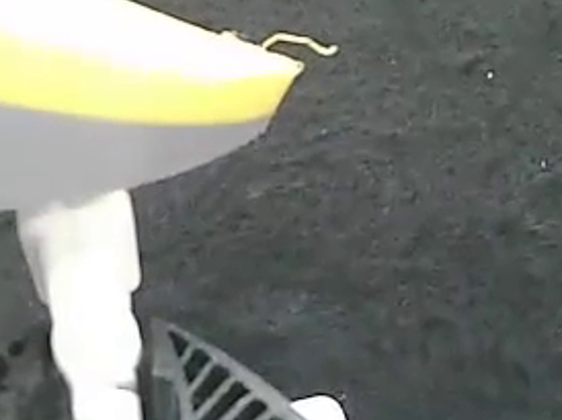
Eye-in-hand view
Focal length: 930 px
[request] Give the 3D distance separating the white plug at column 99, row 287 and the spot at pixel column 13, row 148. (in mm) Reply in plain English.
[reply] Measured point to point, the white plug at column 99, row 287 and the spot at pixel column 13, row 148 are 33 mm apart.
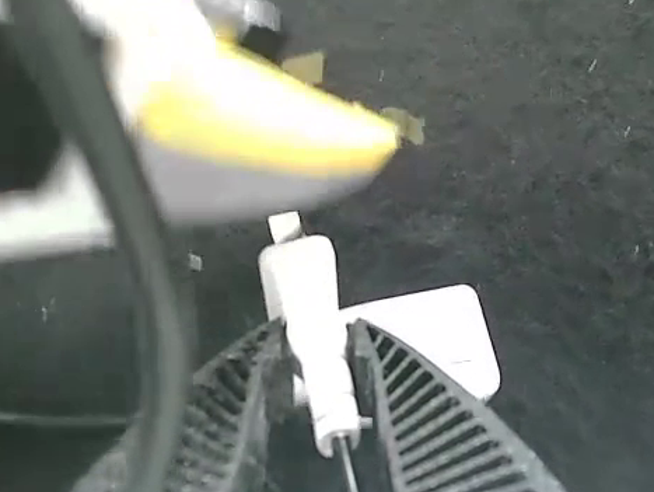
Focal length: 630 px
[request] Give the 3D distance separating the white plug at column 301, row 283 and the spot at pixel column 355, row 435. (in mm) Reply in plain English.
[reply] Measured point to point, the white plug at column 301, row 283 and the spot at pixel column 355, row 435 are 32 mm apart.
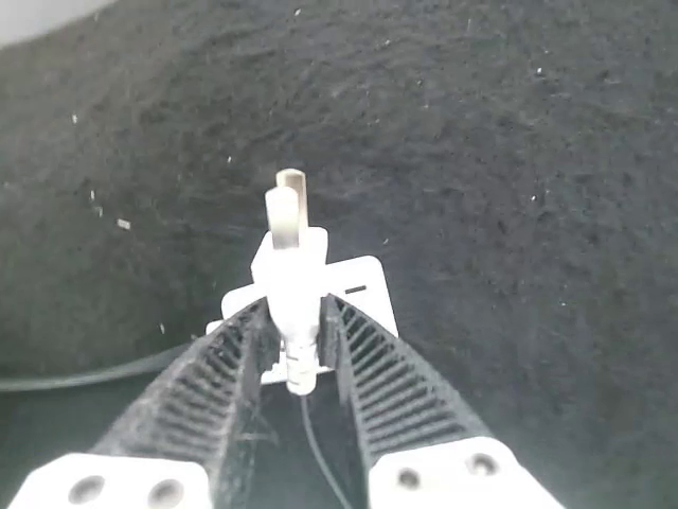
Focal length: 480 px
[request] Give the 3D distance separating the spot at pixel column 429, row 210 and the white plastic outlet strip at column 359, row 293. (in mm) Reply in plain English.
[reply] Measured point to point, the spot at pixel column 429, row 210 and the white plastic outlet strip at column 359, row 293 are 43 mm apart.
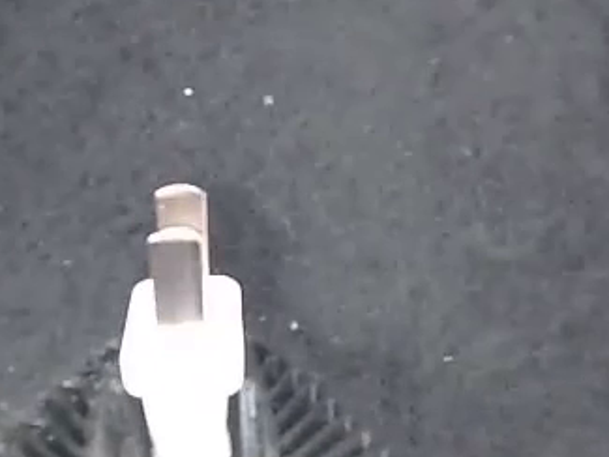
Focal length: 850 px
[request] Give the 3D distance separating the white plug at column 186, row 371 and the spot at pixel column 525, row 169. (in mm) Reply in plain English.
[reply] Measured point to point, the white plug at column 186, row 371 and the spot at pixel column 525, row 169 are 58 mm apart.
